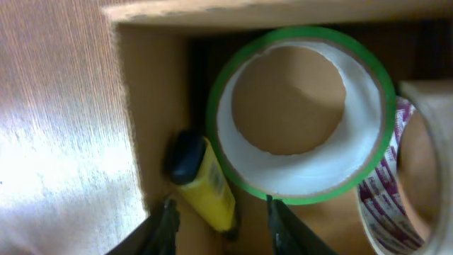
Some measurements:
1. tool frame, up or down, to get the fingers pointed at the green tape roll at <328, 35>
up
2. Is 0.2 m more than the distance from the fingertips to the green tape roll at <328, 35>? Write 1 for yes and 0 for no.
1
